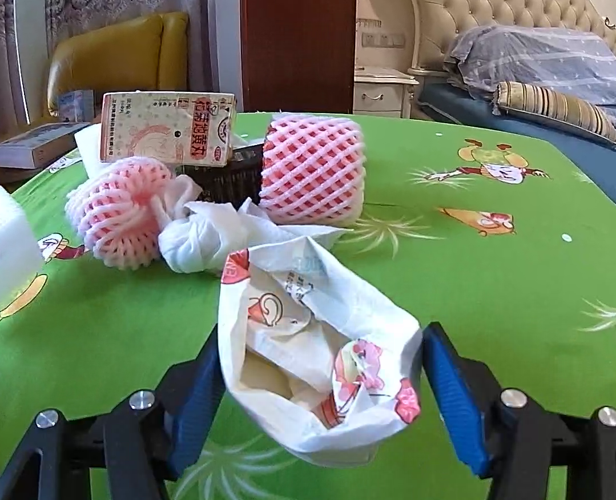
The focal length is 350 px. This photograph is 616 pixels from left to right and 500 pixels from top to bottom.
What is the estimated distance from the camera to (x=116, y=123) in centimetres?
21.2

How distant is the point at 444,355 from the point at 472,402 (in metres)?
0.020

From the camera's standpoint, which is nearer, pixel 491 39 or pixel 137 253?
pixel 137 253

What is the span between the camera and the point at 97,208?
19.3 cm

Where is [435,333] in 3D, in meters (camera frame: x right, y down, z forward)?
(0.038, 0.025, 0.098)

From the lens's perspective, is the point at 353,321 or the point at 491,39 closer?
the point at 353,321

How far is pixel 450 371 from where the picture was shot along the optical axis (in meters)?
0.084

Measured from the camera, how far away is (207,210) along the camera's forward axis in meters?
0.204

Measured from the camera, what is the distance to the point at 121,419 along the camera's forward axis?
6.6 cm

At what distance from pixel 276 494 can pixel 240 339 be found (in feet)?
0.240

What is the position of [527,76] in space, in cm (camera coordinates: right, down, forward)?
(102.9, -82.4, 128.6)

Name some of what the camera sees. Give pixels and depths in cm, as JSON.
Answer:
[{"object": "crumpled white printed paper bag", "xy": [324, 358], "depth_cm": 10.3}, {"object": "knotted white tissue wad", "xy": [199, 238], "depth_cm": 19.8}]

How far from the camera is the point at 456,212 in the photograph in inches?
11.07

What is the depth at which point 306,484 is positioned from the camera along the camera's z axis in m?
0.120

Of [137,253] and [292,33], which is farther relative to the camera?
[292,33]

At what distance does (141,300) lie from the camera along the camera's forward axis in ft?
0.682

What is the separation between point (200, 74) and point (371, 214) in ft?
5.696

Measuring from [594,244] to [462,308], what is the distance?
173mm
